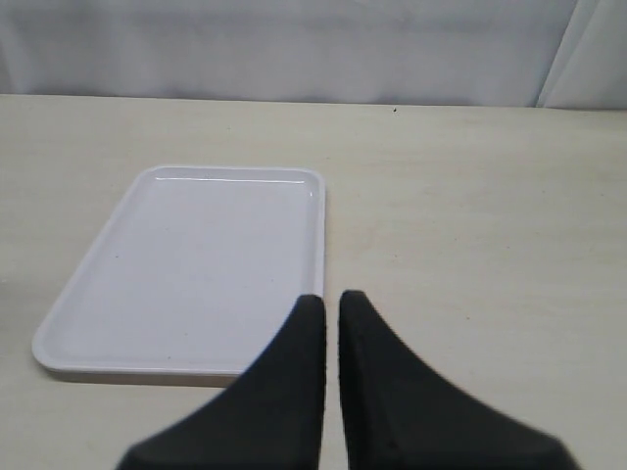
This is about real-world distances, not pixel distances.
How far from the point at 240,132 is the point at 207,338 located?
1.108 ft

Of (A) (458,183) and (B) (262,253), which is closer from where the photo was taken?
(B) (262,253)

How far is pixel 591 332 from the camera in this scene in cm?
36.5

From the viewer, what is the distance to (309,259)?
421 millimetres

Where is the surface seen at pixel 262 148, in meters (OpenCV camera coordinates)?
(-0.062, -0.083, 0.591)

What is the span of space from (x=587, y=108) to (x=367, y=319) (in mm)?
723

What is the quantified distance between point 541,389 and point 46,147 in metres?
0.569

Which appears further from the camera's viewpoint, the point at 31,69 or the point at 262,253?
the point at 31,69

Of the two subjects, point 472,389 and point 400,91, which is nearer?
point 472,389

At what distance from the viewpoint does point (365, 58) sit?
667 mm

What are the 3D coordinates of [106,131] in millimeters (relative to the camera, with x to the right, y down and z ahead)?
(-263, -107, 620)

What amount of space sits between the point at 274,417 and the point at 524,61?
2.324 ft

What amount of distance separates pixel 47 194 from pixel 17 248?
8.8cm

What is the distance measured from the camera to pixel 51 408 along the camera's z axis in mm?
306

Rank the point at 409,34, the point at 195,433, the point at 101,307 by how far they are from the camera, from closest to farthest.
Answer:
the point at 195,433 → the point at 101,307 → the point at 409,34

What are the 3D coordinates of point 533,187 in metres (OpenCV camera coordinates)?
(0.241, -0.031, 0.530)

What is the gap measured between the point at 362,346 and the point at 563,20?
681 mm

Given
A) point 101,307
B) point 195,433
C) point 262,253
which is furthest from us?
point 262,253

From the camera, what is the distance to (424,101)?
27.75 inches

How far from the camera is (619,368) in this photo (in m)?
0.339

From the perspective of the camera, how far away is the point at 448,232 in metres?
0.461

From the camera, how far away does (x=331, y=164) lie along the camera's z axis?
0.562 meters

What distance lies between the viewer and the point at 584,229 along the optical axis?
1.539 feet
